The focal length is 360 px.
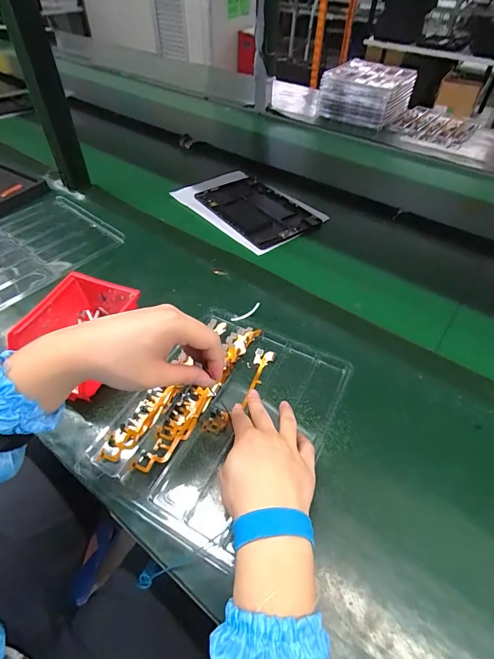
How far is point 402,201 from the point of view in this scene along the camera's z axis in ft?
3.599

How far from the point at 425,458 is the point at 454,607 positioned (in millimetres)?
130

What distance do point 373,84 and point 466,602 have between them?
1.376 m

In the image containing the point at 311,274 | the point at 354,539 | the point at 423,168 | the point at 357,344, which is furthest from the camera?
the point at 423,168

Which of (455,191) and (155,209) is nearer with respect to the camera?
(155,209)

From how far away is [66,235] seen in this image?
2.188 ft

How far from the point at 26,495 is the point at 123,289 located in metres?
0.322

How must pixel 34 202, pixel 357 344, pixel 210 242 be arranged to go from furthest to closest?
pixel 34 202 → pixel 210 242 → pixel 357 344

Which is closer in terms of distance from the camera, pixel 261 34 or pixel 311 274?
pixel 311 274

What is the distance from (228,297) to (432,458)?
338 millimetres

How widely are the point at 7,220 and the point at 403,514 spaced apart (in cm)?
80.8

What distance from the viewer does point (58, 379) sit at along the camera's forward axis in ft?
0.915

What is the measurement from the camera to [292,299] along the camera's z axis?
550 mm

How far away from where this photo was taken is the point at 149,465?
38.2 centimetres

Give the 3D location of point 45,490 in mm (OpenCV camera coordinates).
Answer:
(-288, 231, 511)

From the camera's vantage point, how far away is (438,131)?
3.814ft

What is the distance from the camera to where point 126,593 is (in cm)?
45.1

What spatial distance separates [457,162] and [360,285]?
25.77 inches

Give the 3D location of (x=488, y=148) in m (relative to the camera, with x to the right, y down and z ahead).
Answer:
(0.757, -0.567, 1.120)

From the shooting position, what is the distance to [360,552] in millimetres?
330

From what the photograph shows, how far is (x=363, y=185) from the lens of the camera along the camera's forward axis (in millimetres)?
1121

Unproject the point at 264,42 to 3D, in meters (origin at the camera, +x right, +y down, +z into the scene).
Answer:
(0.054, -0.902, 1.123)

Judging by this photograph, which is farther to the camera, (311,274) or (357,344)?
(311,274)
